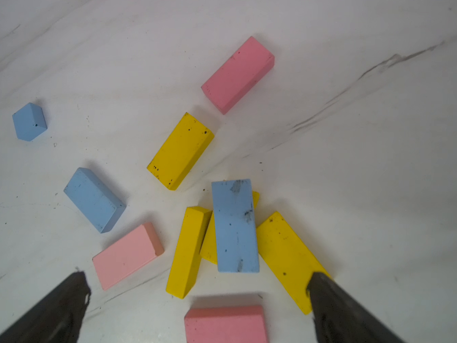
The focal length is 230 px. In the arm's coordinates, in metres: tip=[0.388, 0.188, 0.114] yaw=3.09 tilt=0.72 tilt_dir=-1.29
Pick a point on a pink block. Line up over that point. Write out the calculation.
Pink block: at (226, 334)
Spot straight below the gripper: (224, 256)
Offset right in the image ≈ -0.002 m
Offset up in the image ≈ -0.054 m
Image right, in the arm's axes = (cos(yaw), sin(yaw)) = (cos(3.09), sin(3.09)) = (-0.999, 0.052)
Image up, in the arm's axes = (-sin(yaw), cos(yaw)) = (-0.052, -0.999)
Move = offset right × image right + offset up × image up = -0.002 × (-0.999, 0.052) + (-0.054) × (-0.052, -0.999) = (0.005, 0.054) m
New position = tip + move = (0.388, 0.188) + (0.005, 0.054) = (0.393, 0.242) m
Length of the move = √(0.005² + 0.054²) = 0.054 m
Already lined up (within 0.02 m)? 0.054 ≥ 0.02, so no
